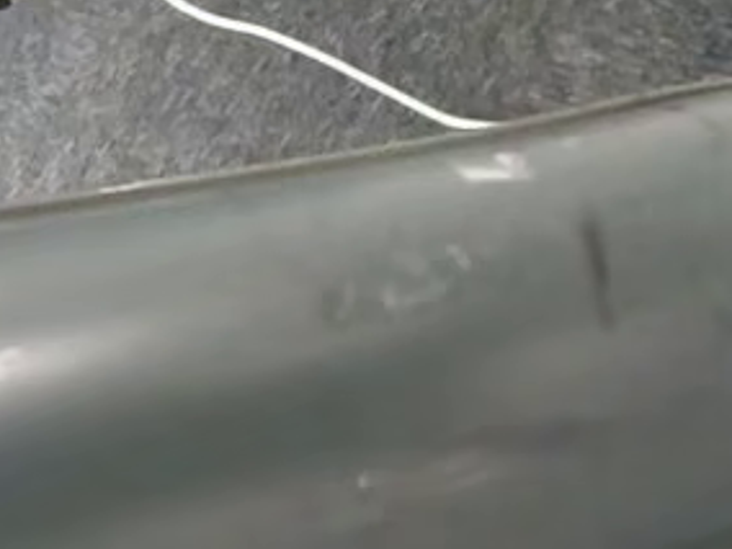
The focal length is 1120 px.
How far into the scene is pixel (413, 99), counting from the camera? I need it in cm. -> 71 cm
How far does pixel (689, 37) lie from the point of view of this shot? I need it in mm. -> 625 mm
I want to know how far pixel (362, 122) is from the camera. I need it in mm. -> 731 mm
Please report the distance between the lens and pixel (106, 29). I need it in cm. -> 89 cm
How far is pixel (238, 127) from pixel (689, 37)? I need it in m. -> 0.32 m
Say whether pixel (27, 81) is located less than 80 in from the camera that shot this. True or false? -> true
